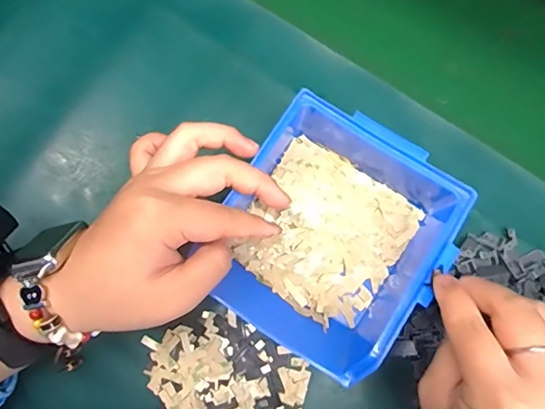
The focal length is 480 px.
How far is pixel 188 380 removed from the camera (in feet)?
1.034

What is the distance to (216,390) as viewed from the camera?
31.5 centimetres

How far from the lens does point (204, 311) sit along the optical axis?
0.326 meters

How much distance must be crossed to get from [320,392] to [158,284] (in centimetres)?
14.9

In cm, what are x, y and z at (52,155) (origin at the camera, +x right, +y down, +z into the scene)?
(-16.4, -3.7, 35.1)

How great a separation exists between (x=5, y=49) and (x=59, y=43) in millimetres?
42

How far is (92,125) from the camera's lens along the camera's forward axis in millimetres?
359

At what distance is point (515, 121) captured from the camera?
369 millimetres

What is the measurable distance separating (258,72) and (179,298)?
190 mm

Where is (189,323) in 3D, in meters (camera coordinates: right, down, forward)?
(-0.056, 0.081, 0.324)

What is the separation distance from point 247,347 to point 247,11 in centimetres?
25.1

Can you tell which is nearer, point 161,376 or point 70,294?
point 70,294

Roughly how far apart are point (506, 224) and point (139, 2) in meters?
0.323

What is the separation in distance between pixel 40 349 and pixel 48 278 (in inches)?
1.73

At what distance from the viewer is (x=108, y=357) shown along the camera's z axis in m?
0.321

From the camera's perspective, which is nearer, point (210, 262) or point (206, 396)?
point (210, 262)

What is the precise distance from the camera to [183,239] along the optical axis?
0.781ft

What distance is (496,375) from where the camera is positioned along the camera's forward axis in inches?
8.30

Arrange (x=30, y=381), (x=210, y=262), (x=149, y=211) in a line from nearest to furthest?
(x=149, y=211) < (x=210, y=262) < (x=30, y=381)

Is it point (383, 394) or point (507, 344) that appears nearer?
point (507, 344)

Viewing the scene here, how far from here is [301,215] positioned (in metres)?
0.329

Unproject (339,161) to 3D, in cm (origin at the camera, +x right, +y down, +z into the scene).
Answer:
(4.7, -3.0, 34.0)

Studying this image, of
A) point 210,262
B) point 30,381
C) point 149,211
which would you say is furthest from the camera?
point 30,381
